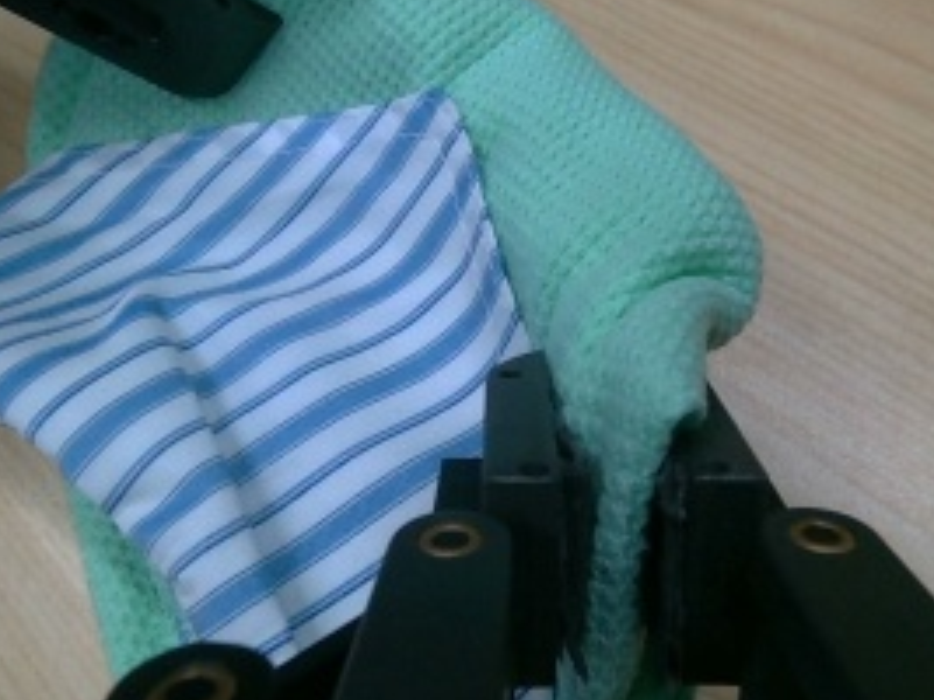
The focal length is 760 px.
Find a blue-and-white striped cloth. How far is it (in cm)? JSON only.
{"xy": [218, 306], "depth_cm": 12.5}
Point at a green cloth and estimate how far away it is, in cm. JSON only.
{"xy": [624, 229], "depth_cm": 9.2}
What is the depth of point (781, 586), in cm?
6.3
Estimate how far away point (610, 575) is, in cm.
8.2
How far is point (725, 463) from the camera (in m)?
0.075
